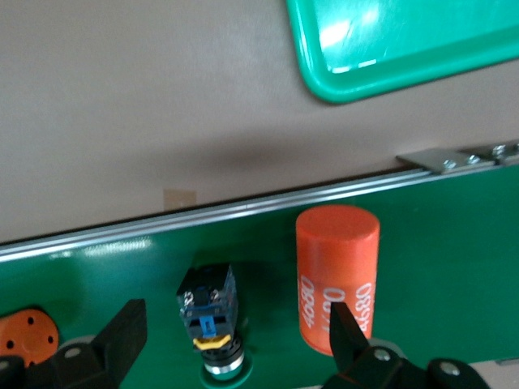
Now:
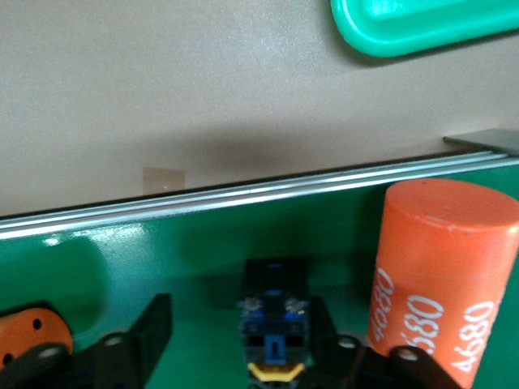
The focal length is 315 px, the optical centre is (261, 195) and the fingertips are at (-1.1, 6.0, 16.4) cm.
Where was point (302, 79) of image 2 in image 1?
[282, 116]
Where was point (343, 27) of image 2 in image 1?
[309, 82]
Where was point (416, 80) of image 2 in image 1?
[370, 114]
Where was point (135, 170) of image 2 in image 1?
[156, 192]
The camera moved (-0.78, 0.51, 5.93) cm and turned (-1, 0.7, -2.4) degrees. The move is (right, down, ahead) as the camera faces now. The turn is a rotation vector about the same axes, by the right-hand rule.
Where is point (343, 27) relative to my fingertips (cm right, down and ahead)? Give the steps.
Match in image 1: (309, 82)
Lens distortion: small
Without the rotation = (309, 82) rotated by (1, -0.7, 2.4) degrees = (310, 78)
Parallax in y = 78 - 27 = 51 px
Pixels from centre = 78 - 195 = -117 px
Depth = (focal length * move down - pixels from centre * move ahead) / parallax = (315 * 0.51 - (-117) * 5.93) / 51 = (160.65 - (-693.81)) / 51 = 854.46 / 51 = 16.8 cm
Right of the camera = (x - centre x) * depth / focal length = (343 - 261) * 16.8 / 315 = 4.4 cm
Down from the camera = (y - centre y) * depth / focal length = (27 - 195) * 16.8 / 315 = -9.0 cm
Offset = (right, down, depth) - fingertips = (4.4, -9.0, 16.8) - (-1.1, 6.0, 16.4) = (5.5, -15.0, 0.4) cm
Between the fingers? no
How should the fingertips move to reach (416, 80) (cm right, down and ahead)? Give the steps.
Match in image 1: (370, 114)
Lens distortion: small
Without the rotation = (370, 114) rotated by (1, -0.7, 2.4) degrees = (370, 113)
Parallax in x = 370 - 416 = -46 px
Pixels from centre = 370 - 261 = 109 px
Depth = (focal length * move right - pixels from centre * move ahead) / parallax = (315 * (-0.78) - 109 * 5.93) / (-46) = (-245.7 - 646.37) / (-46) = -892.07 / (-46) = 19.4 cm
Right of the camera = (x - centre x) * depth / focal length = (416 - 261) * 19.4 / 315 = 9.5 cm
Down from the camera = (y - centre y) * depth / focal length = (80 - 195) * 19.4 / 315 = -7.1 cm
Offset = (right, down, depth) - fingertips = (9.5, -7.1, 19.4) - (-1.1, 6.0, 16.4) = (10.6, -13.1, 3.0) cm
Between the fingers? no
